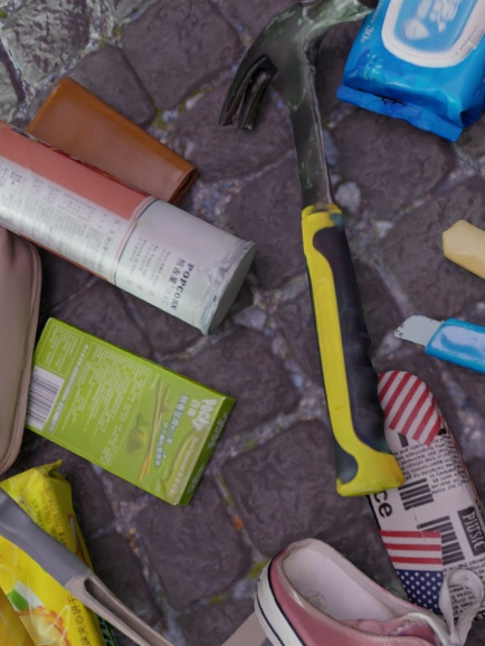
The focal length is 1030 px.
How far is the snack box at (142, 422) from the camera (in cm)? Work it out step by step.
Edges: (32, 374), (211, 455)
True size ≈ 14.4 cm
Size in the image = √((211 - 32)² + (455 - 374)²) = 196 px
Distance from the camera = focal length · true size / size in the image = 1030 · 14.4 / 196 = 75.7 cm
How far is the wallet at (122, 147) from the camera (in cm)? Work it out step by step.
Edges: (44, 101), (185, 194)
True size ≈ 12.8 cm
Size in the image = √((185 - 44)² + (194 - 101)²) = 169 px
Distance from the camera = focal length · true size / size in the image = 1030 · 12.8 / 169 = 78.0 cm
